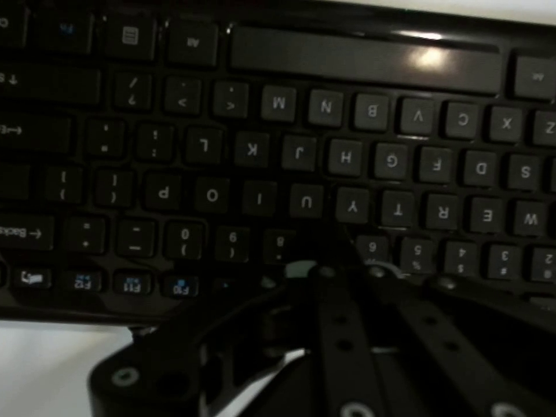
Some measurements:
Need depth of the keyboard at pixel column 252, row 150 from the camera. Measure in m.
That's 0.167 m.
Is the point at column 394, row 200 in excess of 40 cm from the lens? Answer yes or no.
No.
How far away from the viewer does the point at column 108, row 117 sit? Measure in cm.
Roughly 16.0 cm.
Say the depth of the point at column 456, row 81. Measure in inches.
Approximately 7.0 in.
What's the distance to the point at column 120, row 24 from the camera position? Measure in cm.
Roughly 15.8 cm.
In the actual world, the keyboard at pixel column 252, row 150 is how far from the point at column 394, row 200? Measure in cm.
Best guess: 6.1 cm.
